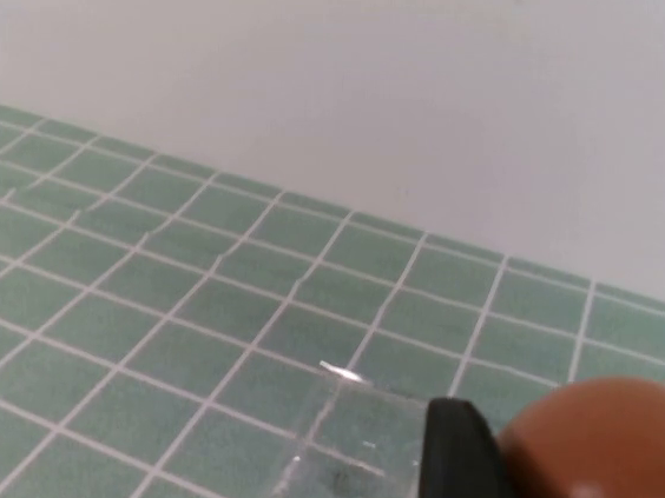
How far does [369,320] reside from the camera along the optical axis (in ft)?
1.185

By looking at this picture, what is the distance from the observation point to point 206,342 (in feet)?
1.122

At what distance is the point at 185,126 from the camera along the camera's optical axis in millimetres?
463

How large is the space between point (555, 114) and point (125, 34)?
26.1 centimetres

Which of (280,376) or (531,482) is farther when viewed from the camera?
(280,376)

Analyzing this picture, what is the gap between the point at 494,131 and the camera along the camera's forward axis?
14.75 inches

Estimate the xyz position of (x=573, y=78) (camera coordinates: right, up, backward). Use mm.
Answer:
(113, 80, -343)

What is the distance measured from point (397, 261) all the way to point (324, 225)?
0.052 m

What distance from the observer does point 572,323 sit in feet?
1.208

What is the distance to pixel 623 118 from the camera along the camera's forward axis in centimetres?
34.4

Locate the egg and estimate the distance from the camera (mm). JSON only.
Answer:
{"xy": [608, 462], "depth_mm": 110}

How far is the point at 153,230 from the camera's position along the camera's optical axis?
16.24 inches

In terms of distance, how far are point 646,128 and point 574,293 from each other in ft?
0.308

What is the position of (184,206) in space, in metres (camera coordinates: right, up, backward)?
(-0.090, 0.026, -0.433)

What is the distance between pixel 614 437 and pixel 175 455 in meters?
0.213

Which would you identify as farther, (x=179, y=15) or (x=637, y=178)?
(x=179, y=15)

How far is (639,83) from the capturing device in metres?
0.332

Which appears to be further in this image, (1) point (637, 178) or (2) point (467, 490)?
(1) point (637, 178)
